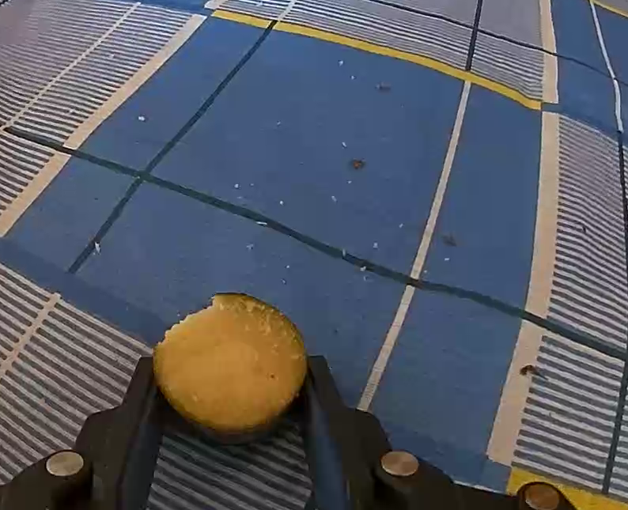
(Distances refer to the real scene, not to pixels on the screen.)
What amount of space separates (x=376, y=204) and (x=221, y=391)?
0.276 feet

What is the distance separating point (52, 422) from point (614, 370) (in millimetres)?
165

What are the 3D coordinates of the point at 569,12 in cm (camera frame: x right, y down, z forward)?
(16.8, -14.7, 24.8)

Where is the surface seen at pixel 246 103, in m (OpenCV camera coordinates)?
(-0.026, -0.060, 0.185)

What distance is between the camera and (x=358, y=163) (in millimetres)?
169

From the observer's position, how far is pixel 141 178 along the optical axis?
160 millimetres

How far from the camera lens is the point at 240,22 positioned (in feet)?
0.713

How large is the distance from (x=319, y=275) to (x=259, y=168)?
0.155 feet

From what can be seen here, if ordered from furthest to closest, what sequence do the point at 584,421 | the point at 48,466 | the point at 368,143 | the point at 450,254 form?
the point at 368,143 → the point at 450,254 → the point at 584,421 → the point at 48,466

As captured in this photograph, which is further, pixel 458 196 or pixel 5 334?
pixel 458 196

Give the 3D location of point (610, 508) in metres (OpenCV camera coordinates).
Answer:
(0.086, 0.070, 0.104)

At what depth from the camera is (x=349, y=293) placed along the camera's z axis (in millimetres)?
140

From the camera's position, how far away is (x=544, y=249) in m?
0.152

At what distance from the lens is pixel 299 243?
0.489ft

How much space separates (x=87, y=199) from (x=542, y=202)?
0.532 ft

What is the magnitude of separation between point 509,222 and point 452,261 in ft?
0.096

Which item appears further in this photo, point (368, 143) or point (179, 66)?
point (179, 66)

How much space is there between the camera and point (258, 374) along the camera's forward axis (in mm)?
105

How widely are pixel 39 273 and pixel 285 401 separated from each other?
90 millimetres

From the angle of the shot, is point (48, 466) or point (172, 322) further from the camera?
point (172, 322)

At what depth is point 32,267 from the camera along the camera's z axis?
137 mm

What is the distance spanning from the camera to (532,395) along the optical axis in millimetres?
124

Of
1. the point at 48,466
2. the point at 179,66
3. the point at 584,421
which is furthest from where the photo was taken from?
the point at 179,66
